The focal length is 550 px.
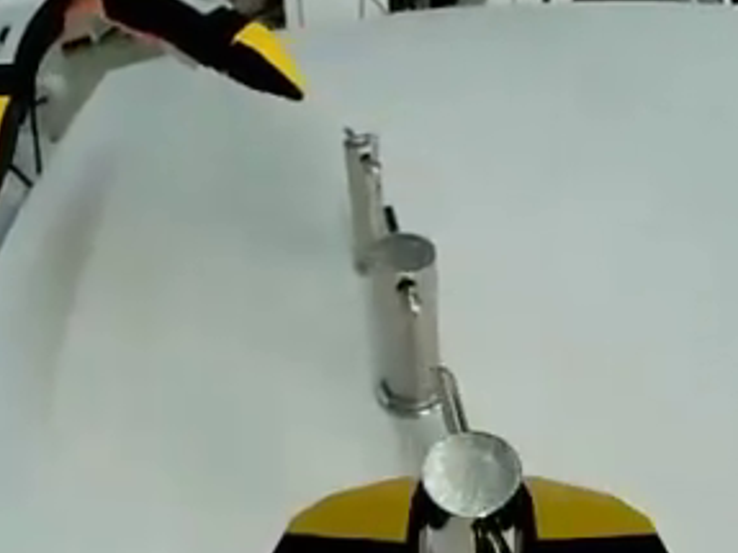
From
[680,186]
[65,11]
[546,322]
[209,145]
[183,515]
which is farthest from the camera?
[209,145]

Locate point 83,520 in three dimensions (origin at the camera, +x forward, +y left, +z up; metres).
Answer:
(0.161, 0.104, -0.087)

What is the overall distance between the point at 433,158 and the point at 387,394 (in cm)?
17.4

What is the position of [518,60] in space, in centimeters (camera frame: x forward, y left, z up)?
(44.5, -13.0, 19.3)

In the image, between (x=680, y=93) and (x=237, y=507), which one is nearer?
(x=237, y=507)

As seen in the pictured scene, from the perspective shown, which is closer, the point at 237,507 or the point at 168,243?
the point at 237,507

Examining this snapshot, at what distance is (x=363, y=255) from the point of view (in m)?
0.242

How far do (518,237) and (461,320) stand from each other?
0.062 meters

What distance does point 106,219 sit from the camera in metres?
0.307

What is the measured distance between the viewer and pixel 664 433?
0.538ft

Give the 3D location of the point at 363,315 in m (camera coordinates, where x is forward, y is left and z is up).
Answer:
(0.226, 0.002, -0.016)

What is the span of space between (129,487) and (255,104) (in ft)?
1.051

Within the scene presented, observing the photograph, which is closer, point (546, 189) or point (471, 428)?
point (471, 428)

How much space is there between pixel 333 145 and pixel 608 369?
0.228 metres

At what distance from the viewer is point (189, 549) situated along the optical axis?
153 mm

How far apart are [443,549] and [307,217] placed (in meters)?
0.204

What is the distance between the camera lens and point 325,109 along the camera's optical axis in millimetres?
390

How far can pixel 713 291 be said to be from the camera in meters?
0.210

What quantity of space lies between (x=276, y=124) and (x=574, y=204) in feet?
0.718

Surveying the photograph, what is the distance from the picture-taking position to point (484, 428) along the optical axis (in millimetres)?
178

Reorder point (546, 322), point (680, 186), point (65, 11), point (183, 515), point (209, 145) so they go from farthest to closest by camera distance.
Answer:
point (209, 145) > point (680, 186) > point (65, 11) > point (546, 322) > point (183, 515)

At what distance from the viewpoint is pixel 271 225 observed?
282 mm

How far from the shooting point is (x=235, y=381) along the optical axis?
205mm
